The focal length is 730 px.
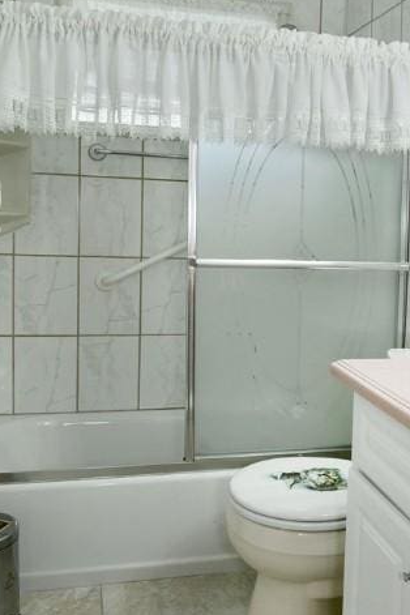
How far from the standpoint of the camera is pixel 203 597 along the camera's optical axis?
7.41 ft

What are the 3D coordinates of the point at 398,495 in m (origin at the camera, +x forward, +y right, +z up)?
(1.35, 0.36, -0.35)

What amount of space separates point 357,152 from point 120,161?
106 cm

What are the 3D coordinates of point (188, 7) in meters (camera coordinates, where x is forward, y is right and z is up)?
(3.03, -0.06, 1.23)

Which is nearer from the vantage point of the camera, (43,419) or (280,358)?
(280,358)

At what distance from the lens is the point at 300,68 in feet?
7.45

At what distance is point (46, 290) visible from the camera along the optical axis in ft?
9.97

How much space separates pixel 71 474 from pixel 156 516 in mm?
304

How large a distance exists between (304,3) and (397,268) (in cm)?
137

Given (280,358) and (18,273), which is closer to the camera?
(280,358)

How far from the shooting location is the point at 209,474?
2.40 meters

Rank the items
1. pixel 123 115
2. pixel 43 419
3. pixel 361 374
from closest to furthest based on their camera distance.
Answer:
pixel 361 374, pixel 123 115, pixel 43 419

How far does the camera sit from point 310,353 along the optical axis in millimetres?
2450

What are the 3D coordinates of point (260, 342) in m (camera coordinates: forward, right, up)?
(2.40, 0.18, -0.12)

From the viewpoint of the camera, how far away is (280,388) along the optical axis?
8.01ft

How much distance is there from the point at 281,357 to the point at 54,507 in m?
0.87

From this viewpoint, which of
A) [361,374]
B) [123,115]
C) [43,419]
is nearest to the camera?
[361,374]

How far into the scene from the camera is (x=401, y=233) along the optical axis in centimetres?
249

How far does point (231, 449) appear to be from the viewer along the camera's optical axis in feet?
7.97

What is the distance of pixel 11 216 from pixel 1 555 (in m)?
1.28

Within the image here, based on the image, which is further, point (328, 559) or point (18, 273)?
point (18, 273)

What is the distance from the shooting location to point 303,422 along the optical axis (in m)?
2.48

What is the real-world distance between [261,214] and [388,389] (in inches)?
42.4
